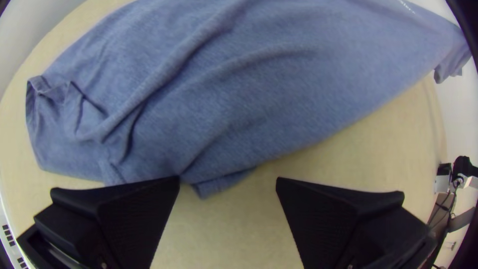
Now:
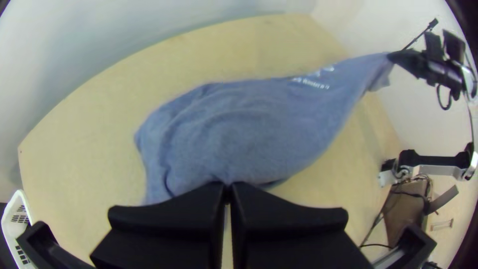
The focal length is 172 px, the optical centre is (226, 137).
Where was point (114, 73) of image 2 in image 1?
out of view
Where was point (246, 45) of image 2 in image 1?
out of view
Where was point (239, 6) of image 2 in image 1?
out of view
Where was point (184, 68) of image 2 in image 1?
out of view
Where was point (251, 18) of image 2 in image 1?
out of view
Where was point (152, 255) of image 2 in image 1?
on the gripper
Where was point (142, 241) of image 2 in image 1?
on the gripper
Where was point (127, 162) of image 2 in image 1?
hidden
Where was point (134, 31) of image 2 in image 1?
out of view
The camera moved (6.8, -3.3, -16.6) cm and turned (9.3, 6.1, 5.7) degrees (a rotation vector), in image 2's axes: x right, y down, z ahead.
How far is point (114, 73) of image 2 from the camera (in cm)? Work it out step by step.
Match in image 1: out of view, so can't triangulate
Estimated depth ≈ 32.3 cm
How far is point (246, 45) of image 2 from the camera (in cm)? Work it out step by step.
Match in image 1: out of view, so can't triangulate
Estimated depth ≈ 41.3 cm
